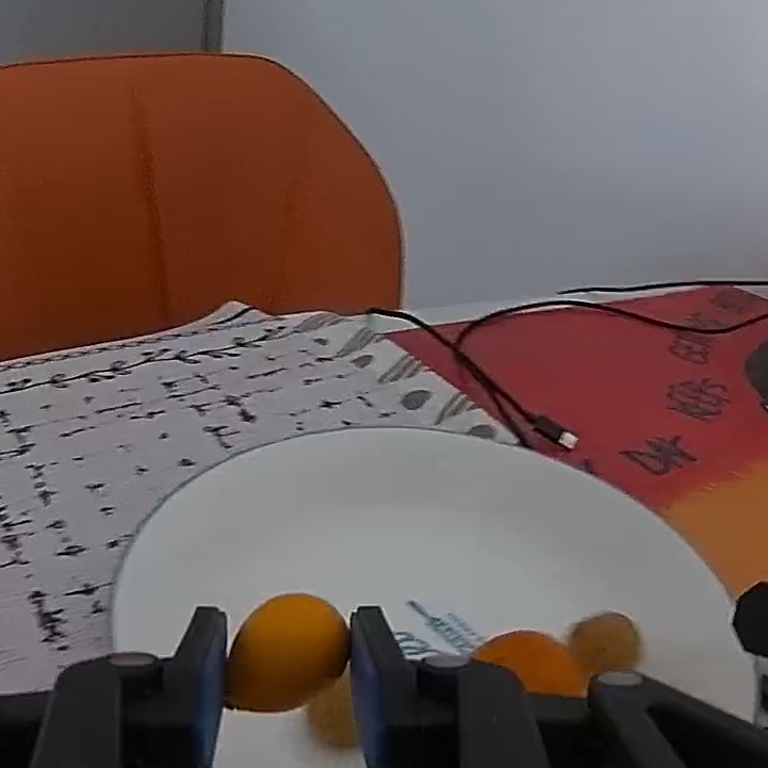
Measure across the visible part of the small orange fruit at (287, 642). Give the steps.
Actual size ~ 2.1 cm
Edges: (287, 593), (287, 711)
Apparent size = 711 - 593 = 118 px
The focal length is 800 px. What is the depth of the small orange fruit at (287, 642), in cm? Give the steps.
Depth = focal length * actual size / apparent size = 800 * 2.1 / 118 = 14.2 cm
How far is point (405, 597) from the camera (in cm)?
29.0
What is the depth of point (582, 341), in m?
0.550
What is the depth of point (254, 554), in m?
0.285
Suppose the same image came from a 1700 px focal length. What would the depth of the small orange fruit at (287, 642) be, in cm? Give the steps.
Depth = focal length * actual size / apparent size = 1700 * 2.1 / 118 = 30.3 cm
